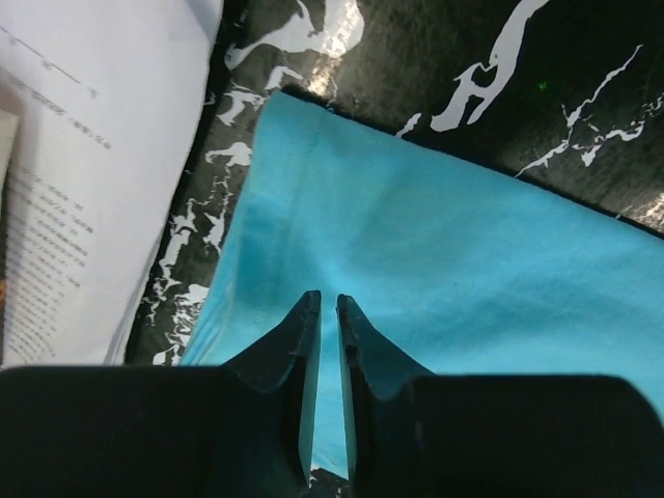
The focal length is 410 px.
With pixel (607,73) set to zero depth, pixel (267,236) sits at 0.050 meters.
Relative to the camera, pixel (2,232) sits at a depth of 0.210 meters.
The camera sees pixel (118,204) at a depth of 0.176 meters.
From the viewpoint of this photo, the t-shirt near (436,250) is 0.152 meters away.
Pixel (620,272) has a depth from the camera of 0.137 meters.
From pixel (267,236) to the t-shirt near (436,250) it is 0.067 meters.
Measured from the camera, pixel (183,238) is 0.184 meters away.
Pixel (183,238) and pixel (607,73) sit about 0.169 meters from each other.
